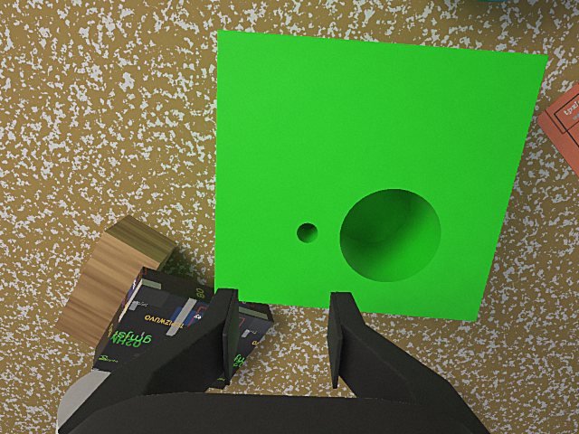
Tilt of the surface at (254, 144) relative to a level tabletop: 0 deg
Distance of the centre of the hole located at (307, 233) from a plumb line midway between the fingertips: 1.6 cm
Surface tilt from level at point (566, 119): 0 deg
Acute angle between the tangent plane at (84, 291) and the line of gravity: 90 deg
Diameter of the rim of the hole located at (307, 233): 0.9 cm
